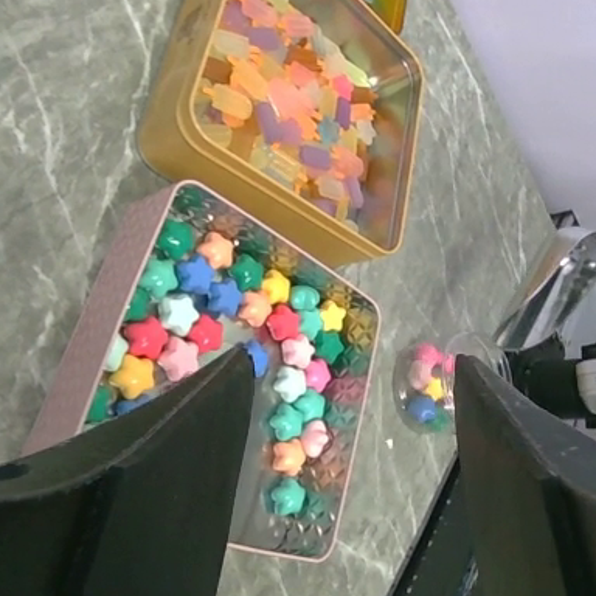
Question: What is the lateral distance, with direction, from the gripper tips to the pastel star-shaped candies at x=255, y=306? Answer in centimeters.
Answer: 7.2 centimeters left.

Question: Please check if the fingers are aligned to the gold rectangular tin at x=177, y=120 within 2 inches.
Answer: No.

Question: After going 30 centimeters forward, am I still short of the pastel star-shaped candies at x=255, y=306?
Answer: No.

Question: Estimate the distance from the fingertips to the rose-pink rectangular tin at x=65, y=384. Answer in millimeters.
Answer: Estimated at 199 millimeters.

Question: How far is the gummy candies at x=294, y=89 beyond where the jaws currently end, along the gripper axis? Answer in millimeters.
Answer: It's 314 millimeters.

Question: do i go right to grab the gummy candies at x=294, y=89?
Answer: No.

